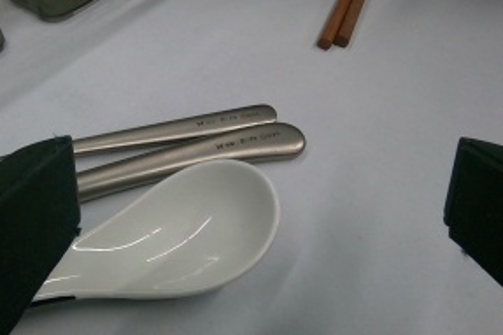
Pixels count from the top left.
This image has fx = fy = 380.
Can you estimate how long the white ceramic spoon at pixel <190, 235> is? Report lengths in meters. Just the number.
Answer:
0.066
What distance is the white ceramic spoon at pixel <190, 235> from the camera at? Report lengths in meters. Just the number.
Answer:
0.128
